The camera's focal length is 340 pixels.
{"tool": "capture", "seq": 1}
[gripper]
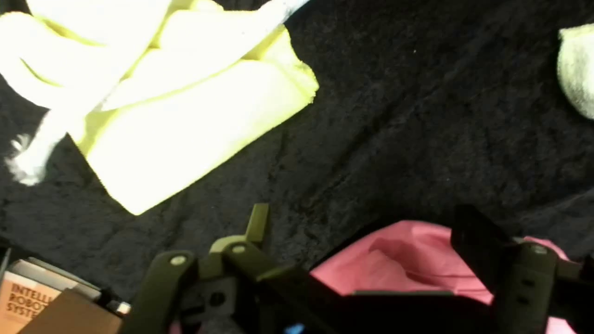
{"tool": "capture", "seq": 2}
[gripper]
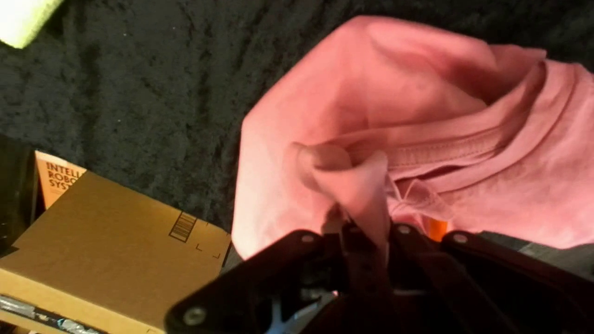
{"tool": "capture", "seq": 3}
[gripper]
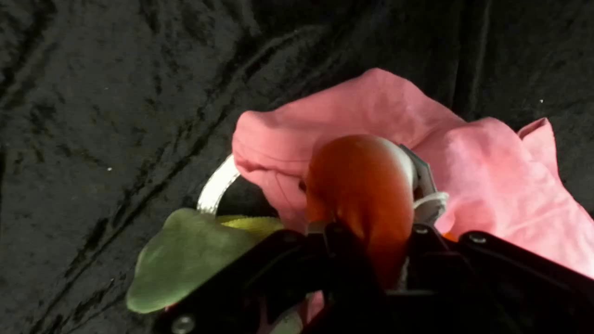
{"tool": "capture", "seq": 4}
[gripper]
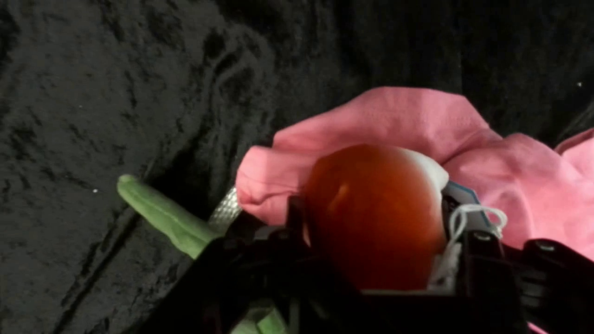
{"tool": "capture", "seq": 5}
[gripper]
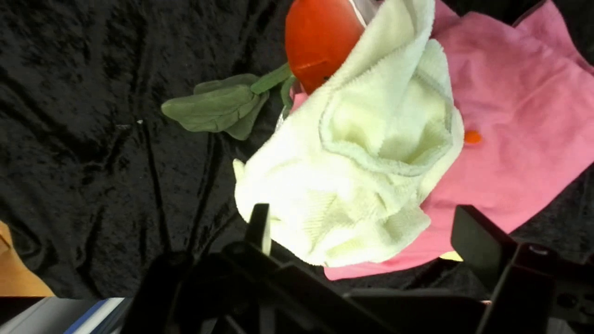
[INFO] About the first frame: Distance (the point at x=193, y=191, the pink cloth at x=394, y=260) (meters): 0.160
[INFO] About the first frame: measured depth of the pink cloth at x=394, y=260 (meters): 0.239
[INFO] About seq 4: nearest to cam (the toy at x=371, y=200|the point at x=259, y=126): toy at x=371, y=200
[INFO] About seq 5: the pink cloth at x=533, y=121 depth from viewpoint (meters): 0.253
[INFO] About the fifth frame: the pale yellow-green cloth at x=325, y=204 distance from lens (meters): 0.234
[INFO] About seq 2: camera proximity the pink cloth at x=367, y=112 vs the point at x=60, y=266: pink cloth at x=367, y=112
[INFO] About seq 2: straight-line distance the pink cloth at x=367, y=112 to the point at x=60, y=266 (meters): 0.629
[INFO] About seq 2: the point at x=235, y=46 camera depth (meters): 0.191
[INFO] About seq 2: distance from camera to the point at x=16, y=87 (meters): 0.229
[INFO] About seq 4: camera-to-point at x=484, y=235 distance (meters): 0.122
